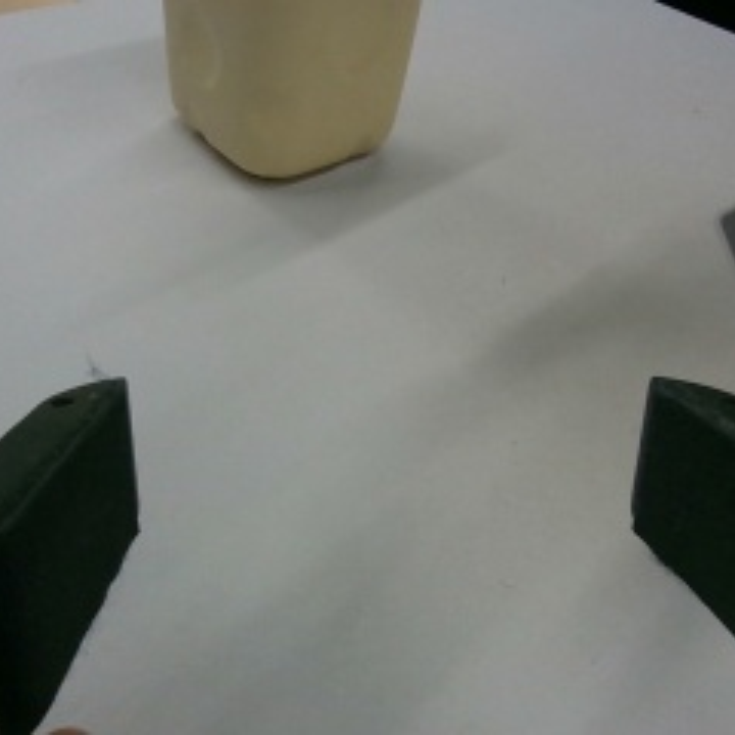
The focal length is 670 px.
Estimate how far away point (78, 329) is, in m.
0.215
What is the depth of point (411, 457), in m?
0.198
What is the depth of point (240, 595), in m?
0.163
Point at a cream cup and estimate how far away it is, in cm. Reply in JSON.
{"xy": [292, 75], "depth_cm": 24.1}
